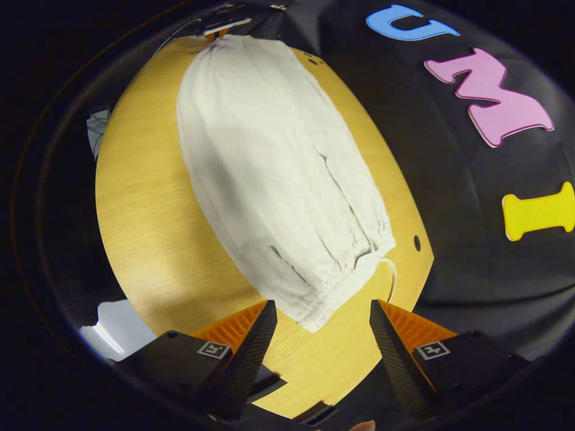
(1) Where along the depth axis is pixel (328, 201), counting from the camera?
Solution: Depth: 29.1 cm.
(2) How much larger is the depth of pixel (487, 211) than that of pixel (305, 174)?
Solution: Estimated 7.2 cm.
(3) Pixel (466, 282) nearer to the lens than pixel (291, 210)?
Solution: No.
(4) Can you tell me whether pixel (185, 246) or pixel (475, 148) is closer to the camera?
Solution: Pixel (185, 246), by the look of it.
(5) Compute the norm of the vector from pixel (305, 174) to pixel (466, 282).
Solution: Estimated: 73.1 cm.
